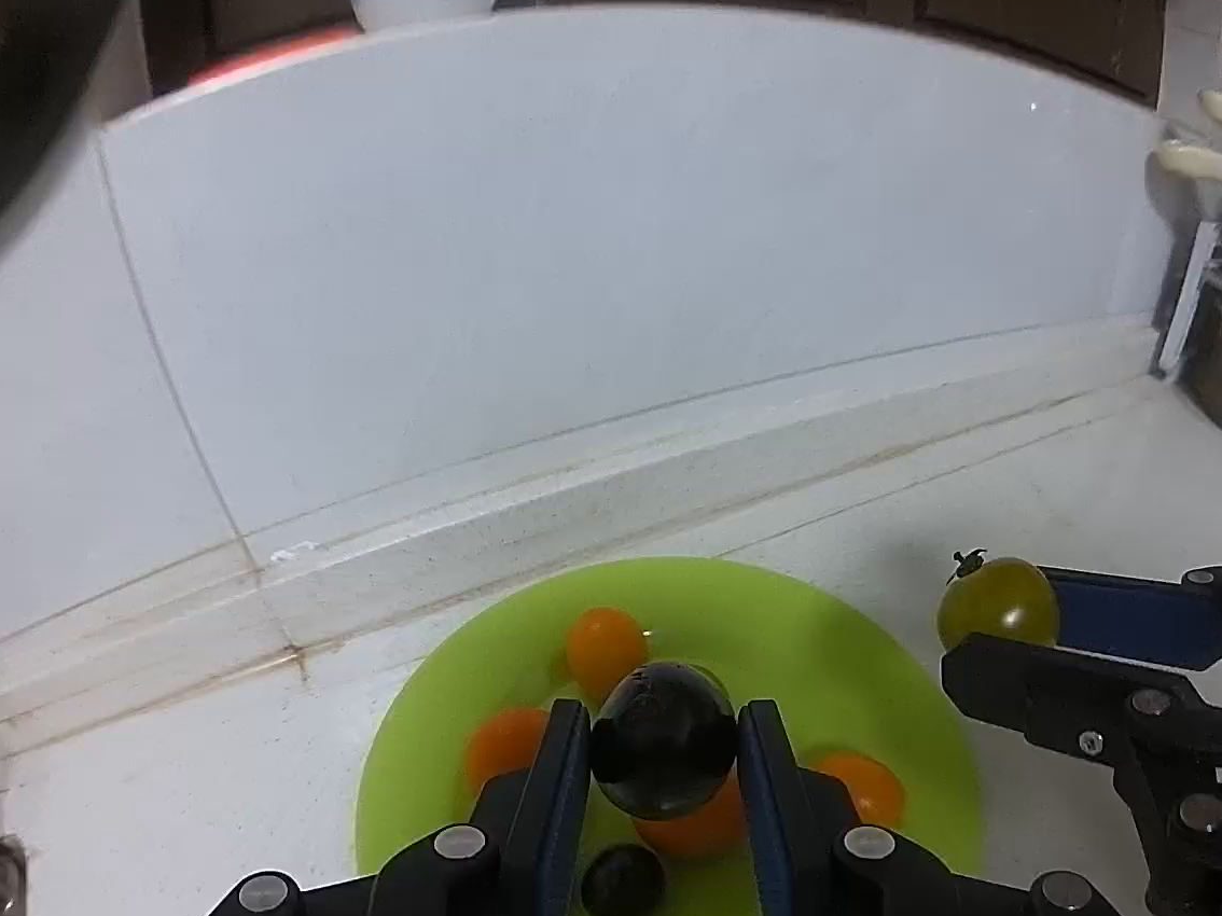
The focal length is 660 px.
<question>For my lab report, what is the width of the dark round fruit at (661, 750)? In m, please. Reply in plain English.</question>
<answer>The dark round fruit at (661, 750) measures 0.026 meters across.</answer>
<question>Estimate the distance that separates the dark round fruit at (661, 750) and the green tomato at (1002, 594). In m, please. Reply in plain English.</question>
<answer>The actual distance between the dark round fruit at (661, 750) and the green tomato at (1002, 594) is close to 0.077 meters.</answer>
